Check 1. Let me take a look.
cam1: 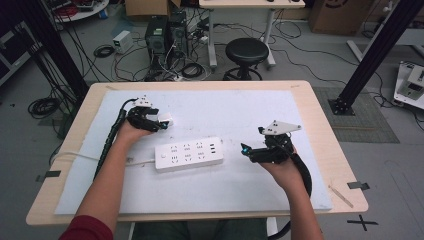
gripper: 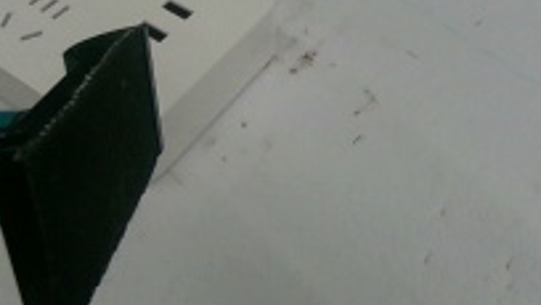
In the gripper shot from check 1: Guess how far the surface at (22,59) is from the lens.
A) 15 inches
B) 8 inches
B)
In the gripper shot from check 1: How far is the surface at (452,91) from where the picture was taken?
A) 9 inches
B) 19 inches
A)
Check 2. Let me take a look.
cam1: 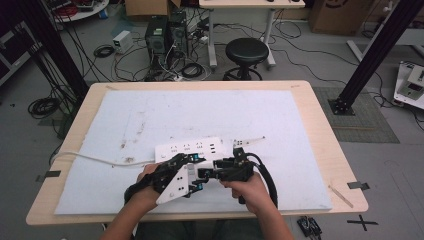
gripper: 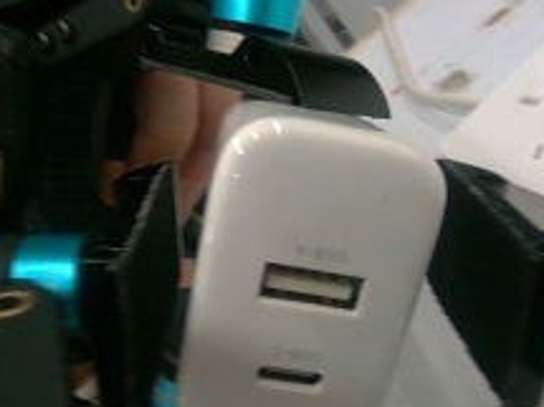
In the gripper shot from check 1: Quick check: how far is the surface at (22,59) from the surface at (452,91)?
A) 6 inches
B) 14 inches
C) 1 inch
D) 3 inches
A)
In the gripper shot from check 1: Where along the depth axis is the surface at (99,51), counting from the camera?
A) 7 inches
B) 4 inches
B)
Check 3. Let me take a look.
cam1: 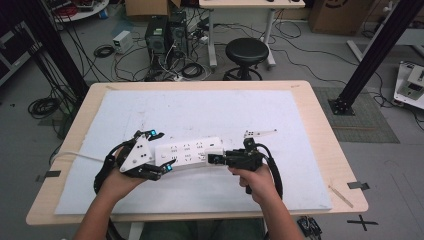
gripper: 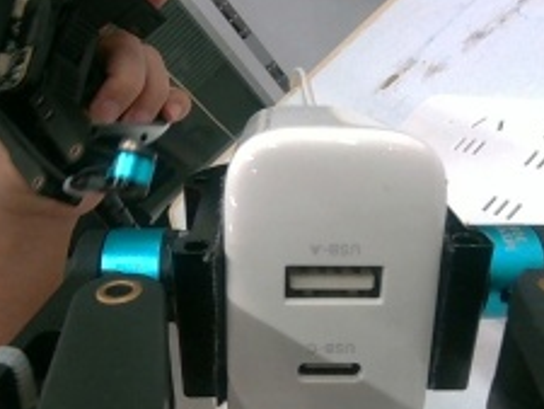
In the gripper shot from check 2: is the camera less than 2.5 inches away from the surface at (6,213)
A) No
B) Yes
A)
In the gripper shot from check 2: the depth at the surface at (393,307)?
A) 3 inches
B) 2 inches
A)
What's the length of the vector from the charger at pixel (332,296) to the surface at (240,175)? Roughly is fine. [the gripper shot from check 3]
1 inch.
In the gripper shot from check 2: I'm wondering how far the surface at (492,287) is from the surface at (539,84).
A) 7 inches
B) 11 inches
A)
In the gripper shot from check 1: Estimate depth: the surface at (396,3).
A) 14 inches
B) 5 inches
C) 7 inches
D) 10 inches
D)
